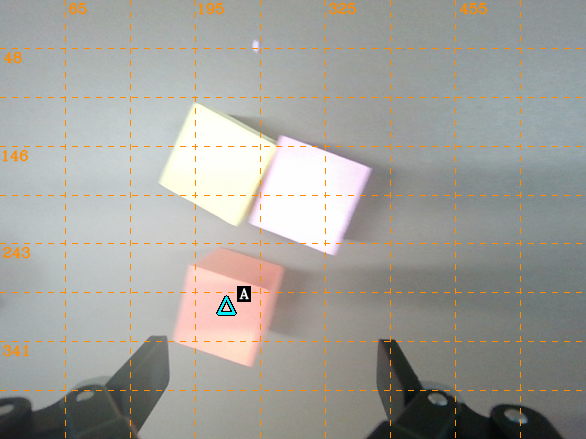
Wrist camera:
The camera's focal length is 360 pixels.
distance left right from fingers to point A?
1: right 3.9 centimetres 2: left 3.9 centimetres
2: left 3.9 centimetres
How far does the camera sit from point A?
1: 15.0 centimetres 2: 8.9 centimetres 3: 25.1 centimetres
3: 25.1 centimetres
